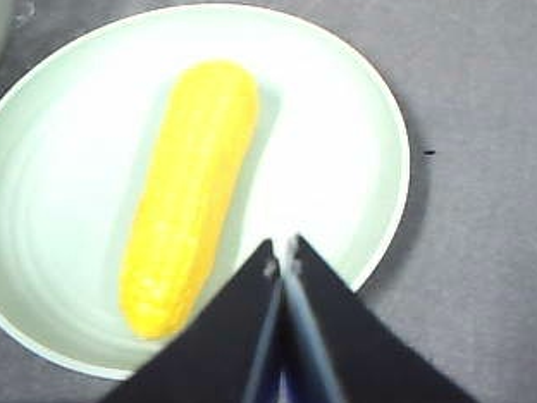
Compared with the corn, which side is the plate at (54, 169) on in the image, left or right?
left

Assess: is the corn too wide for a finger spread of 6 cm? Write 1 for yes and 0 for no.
0

